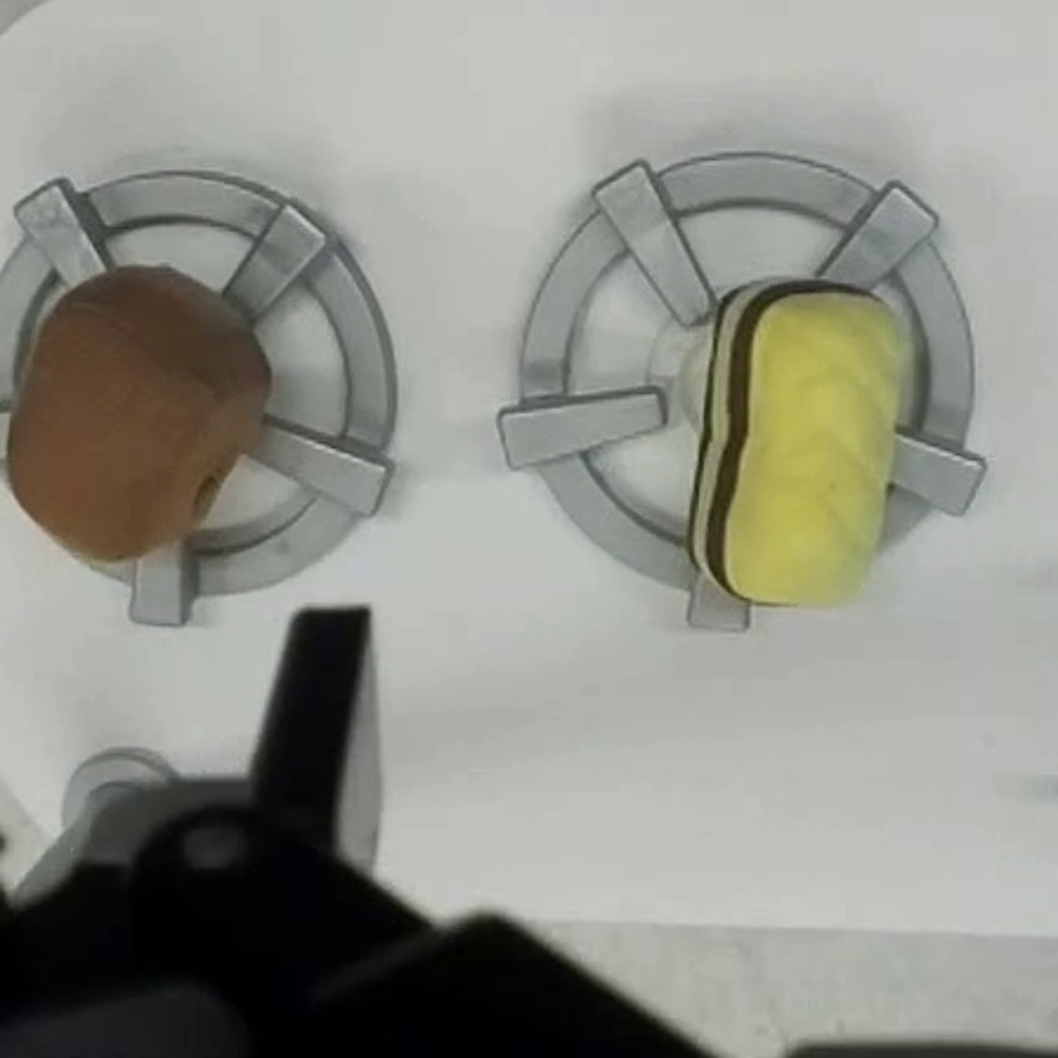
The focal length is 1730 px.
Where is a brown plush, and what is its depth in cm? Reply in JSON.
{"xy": [149, 367], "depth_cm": 45.3}
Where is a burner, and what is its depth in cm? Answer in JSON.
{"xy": [265, 544], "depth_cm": 54.2}
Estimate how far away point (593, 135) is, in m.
0.51
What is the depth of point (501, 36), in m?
0.51
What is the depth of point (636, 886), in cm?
56.0
